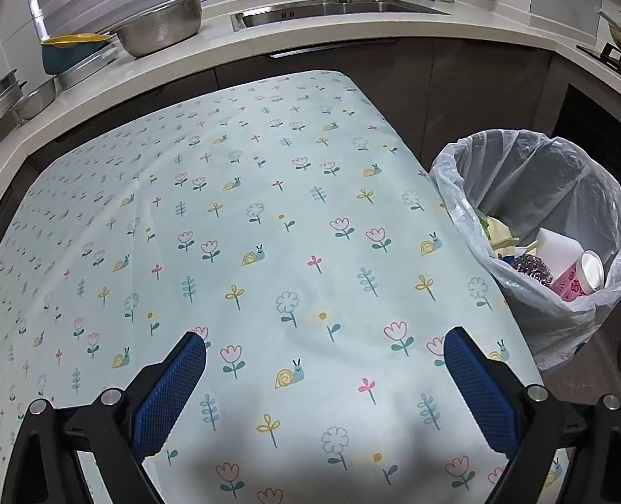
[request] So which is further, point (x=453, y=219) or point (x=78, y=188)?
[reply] point (x=78, y=188)
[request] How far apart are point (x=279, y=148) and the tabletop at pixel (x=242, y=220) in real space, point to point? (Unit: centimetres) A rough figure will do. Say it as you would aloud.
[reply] eleven centimetres
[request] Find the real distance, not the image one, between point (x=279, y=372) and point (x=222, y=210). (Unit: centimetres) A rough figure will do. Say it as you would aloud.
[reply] sixteen centimetres
